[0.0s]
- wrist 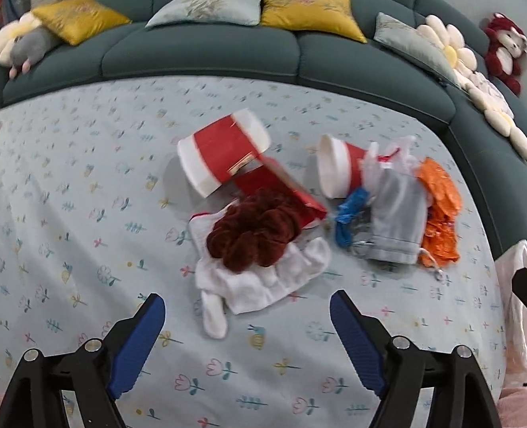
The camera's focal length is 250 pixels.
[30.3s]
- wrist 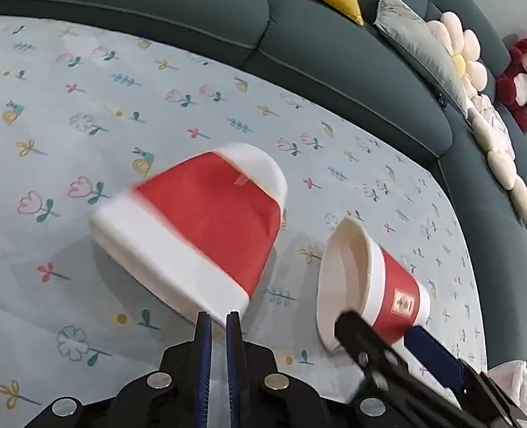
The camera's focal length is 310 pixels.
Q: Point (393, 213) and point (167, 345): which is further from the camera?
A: point (393, 213)
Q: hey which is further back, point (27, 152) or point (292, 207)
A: point (292, 207)
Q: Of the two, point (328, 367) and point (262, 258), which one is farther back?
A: point (328, 367)
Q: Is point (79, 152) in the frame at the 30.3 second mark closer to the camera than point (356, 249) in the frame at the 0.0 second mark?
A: Yes
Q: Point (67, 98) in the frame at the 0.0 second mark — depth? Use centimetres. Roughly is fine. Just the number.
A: 34
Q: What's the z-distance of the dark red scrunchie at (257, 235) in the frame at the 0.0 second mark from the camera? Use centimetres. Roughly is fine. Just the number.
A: 19
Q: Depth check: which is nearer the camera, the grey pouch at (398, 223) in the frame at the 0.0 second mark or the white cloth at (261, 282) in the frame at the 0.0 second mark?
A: white cloth
